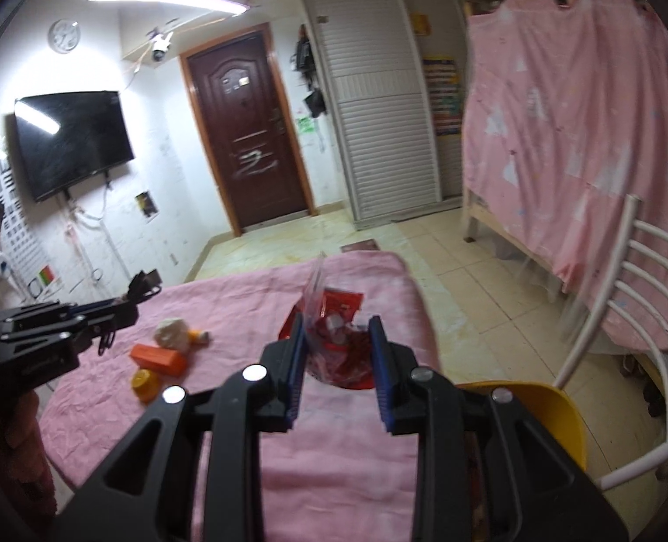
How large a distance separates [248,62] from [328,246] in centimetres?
193.2

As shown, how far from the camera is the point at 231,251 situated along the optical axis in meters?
2.425

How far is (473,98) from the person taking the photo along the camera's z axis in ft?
3.804

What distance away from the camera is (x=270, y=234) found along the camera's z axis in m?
2.513

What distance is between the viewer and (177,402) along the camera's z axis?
0.063 metres

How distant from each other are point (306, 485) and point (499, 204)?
4.890 feet

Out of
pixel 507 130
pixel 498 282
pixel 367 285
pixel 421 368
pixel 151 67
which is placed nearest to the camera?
pixel 421 368

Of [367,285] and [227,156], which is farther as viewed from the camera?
[227,156]

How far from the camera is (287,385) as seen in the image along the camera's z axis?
0.076m

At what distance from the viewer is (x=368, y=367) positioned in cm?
10.4

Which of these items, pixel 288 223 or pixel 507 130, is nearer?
pixel 507 130

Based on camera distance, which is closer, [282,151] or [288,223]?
[282,151]

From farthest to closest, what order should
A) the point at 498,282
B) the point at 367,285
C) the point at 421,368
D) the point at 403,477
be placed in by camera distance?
the point at 498,282
the point at 367,285
the point at 403,477
the point at 421,368

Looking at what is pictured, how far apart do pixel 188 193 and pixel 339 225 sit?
5.055 ft

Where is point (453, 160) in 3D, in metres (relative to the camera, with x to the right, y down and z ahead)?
(1.010, -0.926, 1.970)

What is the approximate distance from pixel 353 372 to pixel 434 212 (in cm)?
228.0

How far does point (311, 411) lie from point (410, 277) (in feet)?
0.671

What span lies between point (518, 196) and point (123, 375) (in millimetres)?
1495

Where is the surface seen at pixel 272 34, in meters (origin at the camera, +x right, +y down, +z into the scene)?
(-0.566, -2.120, 1.665)

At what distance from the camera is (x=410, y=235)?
1.933 meters

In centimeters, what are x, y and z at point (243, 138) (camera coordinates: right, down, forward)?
(-87.6, -126.3, 226.4)

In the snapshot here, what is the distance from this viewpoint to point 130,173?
140.0 cm

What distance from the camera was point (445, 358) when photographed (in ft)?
3.366
